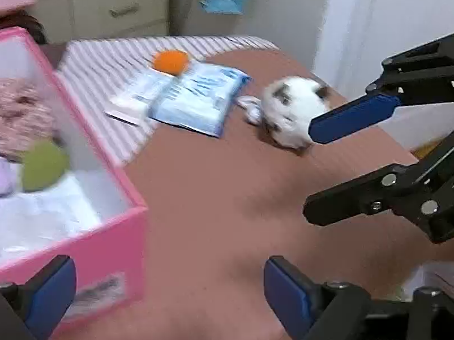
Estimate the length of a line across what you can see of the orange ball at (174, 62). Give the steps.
True span ≈ 4.4 cm
Endpoints: (153, 56), (187, 66)
Span in the image = √((187 - 153)² + (66 - 56)²) = 35 px
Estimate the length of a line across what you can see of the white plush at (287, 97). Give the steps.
True span ≈ 6.7 cm
Endpoints: (269, 133), (299, 76)
Span in the image = √((299 - 269)² + (133 - 76)²) = 64 px
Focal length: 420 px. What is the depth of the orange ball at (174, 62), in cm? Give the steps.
Depth = focal length × true span / span in the image = 420 × 4.4 / 35 = 52.8 cm
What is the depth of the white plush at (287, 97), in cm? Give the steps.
Depth = focal length × true span / span in the image = 420 × 6.7 / 64 = 44.0 cm
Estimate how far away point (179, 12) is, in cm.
136.7
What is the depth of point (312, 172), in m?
0.422
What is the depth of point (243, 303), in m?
0.315
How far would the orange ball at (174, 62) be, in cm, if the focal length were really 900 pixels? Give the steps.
Depth = focal length × true span / span in the image = 900 × 4.4 / 35 = 113.1 cm
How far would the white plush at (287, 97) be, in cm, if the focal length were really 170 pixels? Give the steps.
Depth = focal length × true span / span in the image = 170 × 6.7 / 64 = 17.8 cm
